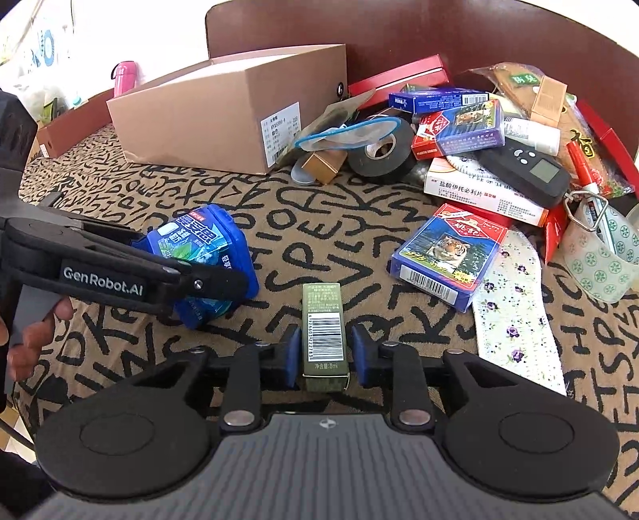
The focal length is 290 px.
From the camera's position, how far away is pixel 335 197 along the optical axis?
291mm

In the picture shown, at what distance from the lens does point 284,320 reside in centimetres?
18.8

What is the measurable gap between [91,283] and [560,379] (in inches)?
9.70

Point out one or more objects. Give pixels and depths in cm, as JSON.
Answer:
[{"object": "brown board", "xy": [439, 36], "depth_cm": 34.7}, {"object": "cardboard container", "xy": [224, 119], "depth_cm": 28.4}, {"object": "small green carton", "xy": [323, 332], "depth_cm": 13.6}]

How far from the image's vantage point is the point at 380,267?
21.9cm

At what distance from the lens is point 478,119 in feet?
0.752

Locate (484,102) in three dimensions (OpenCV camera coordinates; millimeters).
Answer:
(157, -156, 239)

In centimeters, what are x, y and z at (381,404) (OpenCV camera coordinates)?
(2.8, 7.6, 14.2)

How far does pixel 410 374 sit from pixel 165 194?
13.45 inches

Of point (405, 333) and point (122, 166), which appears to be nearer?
point (405, 333)

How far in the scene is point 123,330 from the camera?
176 millimetres

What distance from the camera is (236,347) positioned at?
173mm

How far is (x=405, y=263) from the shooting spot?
0.635 ft

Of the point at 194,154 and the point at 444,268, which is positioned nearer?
the point at 444,268

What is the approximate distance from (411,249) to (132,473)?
0.646ft

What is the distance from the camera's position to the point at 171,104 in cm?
29.1

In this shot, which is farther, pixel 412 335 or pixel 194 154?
pixel 194 154

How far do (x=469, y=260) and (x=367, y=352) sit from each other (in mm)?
126
